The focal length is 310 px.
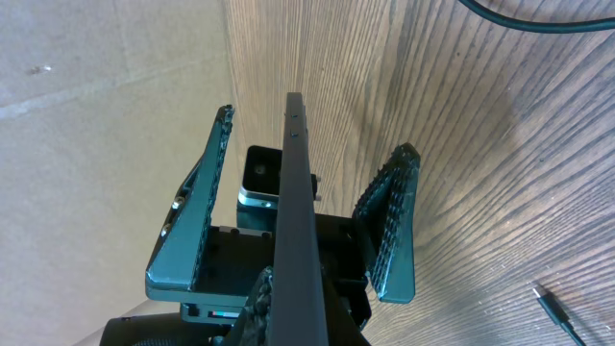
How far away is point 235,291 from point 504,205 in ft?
0.688

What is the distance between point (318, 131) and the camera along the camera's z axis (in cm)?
38.5

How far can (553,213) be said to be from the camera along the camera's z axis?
212 millimetres

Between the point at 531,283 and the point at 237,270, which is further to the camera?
the point at 531,283

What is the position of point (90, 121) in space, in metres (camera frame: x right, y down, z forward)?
(-0.288, -0.067, 0.417)

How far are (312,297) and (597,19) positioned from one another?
19.5 centimetres

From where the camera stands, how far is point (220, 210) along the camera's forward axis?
76.1 cm

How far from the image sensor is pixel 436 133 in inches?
10.03

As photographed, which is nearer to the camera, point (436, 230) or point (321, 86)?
point (436, 230)

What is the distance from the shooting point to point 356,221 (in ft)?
0.665

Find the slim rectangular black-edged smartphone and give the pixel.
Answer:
(293,211)

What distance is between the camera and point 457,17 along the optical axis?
20.1 centimetres

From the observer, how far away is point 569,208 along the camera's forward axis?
20.3cm

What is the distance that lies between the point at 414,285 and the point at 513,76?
143 millimetres

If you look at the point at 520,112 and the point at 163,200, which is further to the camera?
the point at 163,200

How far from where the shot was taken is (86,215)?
20.56 inches

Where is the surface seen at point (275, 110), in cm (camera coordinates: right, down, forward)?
(-4.2, -8.8, 44.6)

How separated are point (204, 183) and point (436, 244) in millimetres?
265
